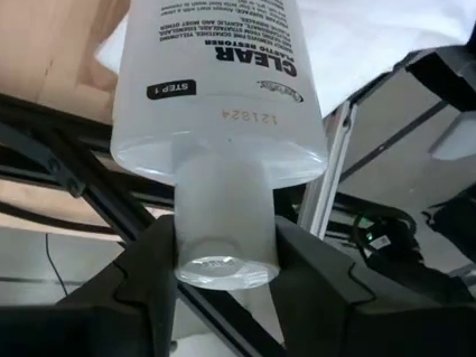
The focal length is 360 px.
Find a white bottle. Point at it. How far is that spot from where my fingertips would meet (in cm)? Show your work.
Where the fingertips would meet: at (225, 233), depth: about 11.0 cm
White bottle: at (217, 133), depth: about 9.5 cm
Ahead = object depth - fingertip depth = 9.5 - 11.0 = -1.5 cm
Right of the fingertips: about -0.3 cm
Down from the fingertips: about -2.9 cm
Distance = sqrt(ahead^2 + right^2 + down^2) = sqrt((-1.5)^2 + (-0.3)^2 + (-2.9)^2) = 3.3 cm
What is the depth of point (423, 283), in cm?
43.2
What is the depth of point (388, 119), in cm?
162.0
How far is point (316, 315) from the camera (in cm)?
7.2
